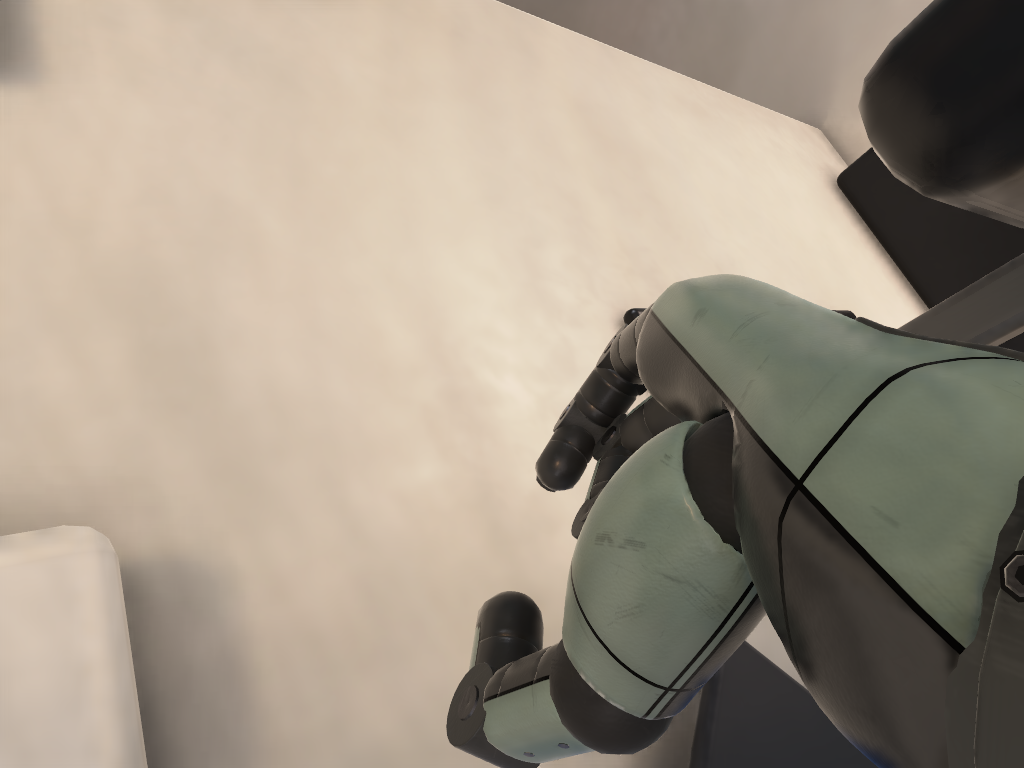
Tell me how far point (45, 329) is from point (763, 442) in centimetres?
26.8

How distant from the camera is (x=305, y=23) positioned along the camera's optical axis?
1.417 ft

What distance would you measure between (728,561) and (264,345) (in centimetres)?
25.0

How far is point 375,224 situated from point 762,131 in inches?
28.31

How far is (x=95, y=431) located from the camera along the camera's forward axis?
22.9cm

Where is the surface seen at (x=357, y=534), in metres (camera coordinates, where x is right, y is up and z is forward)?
(-0.065, -0.064, 0.261)

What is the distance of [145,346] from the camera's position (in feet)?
0.838

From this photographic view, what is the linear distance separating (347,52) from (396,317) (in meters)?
0.233

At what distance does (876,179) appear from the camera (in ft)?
2.877

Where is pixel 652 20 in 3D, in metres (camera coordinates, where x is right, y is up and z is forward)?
(0.297, 0.769, 1.308)

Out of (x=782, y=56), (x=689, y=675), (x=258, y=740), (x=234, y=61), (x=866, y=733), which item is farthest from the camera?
(x=782, y=56)

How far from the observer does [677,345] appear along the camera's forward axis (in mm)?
113

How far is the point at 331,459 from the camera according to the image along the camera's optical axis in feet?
0.895

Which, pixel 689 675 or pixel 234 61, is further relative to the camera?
pixel 234 61

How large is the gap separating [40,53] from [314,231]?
0.151 metres

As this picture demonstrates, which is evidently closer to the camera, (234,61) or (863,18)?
(234,61)

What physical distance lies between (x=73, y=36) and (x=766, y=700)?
1.532 feet

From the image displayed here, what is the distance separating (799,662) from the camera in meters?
0.070

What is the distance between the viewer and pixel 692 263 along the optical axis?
551mm

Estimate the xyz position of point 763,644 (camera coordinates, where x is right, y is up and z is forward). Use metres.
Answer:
(0.143, -0.149, 0.353)

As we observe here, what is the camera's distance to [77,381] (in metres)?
0.235

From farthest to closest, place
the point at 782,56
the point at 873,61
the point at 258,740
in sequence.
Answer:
the point at 782,56
the point at 873,61
the point at 258,740
